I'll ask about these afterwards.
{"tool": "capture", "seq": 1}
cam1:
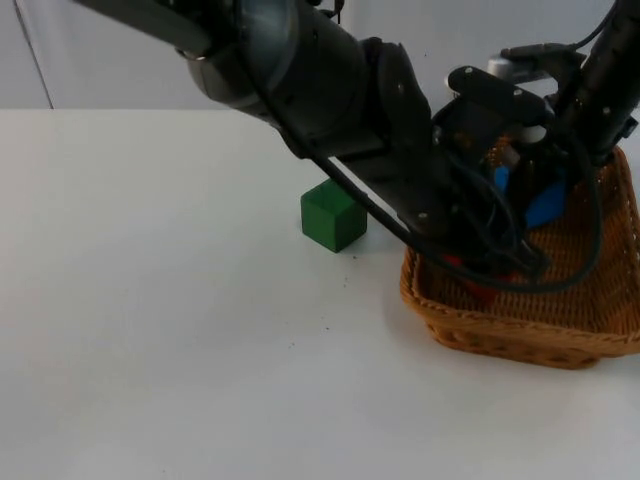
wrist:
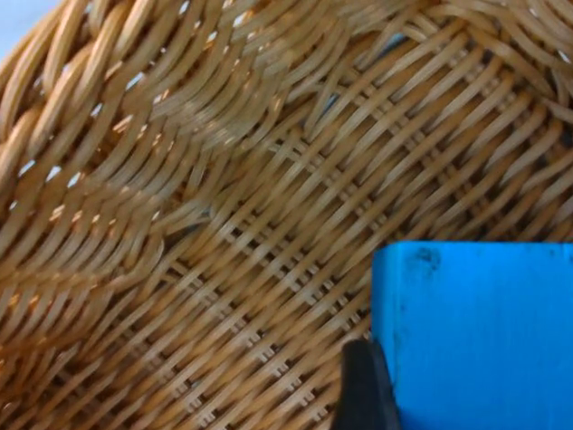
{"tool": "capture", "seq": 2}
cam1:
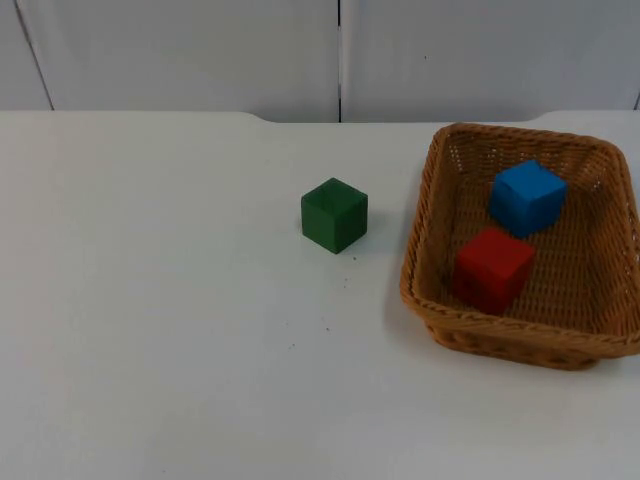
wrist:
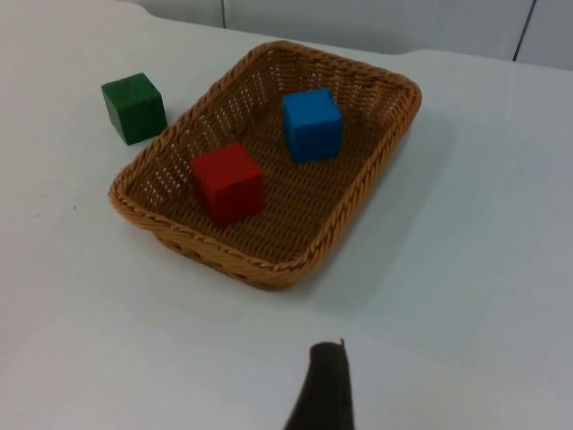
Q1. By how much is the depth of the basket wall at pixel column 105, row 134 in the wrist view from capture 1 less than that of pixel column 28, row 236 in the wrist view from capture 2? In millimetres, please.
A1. 406

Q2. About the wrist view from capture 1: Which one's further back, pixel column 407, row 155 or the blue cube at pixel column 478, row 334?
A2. pixel column 407, row 155

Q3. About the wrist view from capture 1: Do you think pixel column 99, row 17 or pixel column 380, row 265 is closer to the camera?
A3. pixel column 99, row 17

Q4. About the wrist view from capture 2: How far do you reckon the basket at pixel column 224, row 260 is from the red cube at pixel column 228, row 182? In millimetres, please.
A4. 82

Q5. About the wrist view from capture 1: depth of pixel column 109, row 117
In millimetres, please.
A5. 104

